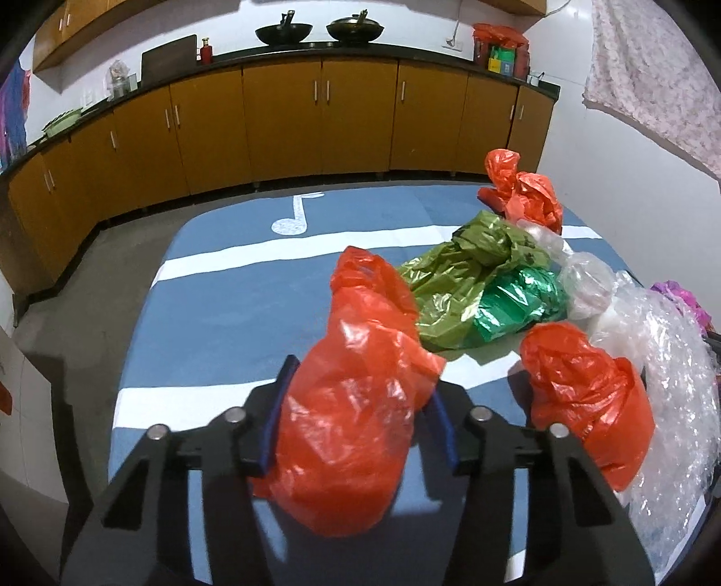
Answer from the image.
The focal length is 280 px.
[INFO] the blue cloth-covered table at pixel (235, 316) camera range: 18 cm
[INFO] nearest to cam (the spot at (581, 196)|the crumpled orange plastic bag at pixel (356, 428)): the crumpled orange plastic bag at pixel (356, 428)
[INFO] point-to-point distance the blue cloth-covered table at pixel (235, 316)–the crumpled orange plastic bag at pixel (356, 428): 13 cm
